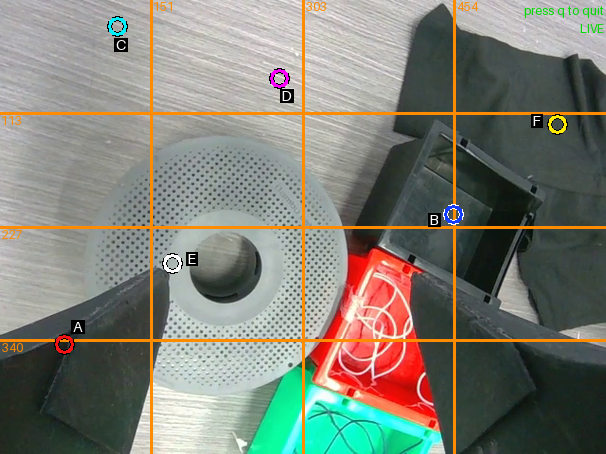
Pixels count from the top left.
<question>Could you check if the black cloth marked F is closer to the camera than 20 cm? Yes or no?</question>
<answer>no</answer>
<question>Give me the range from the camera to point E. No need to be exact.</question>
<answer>The distance between the camera and point E comes out to 30 cm.</answer>
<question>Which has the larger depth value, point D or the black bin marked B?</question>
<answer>Given point D and the black bin marked B, the farther one from the lens is the black bin marked B.</answer>
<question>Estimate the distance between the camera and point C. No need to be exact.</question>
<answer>Relative to the camera, point C sits at a depth of 34 cm.</answer>
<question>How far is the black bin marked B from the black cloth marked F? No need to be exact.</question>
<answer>As the crow flies, the black bin marked B to the black cloth marked F is 16 cm.</answer>
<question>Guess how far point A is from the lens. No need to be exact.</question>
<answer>By my estimate, point A is 8 cm from the camera.</answer>
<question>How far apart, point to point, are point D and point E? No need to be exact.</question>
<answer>Point E lies at a distance from point D of about 20 cm.</answer>
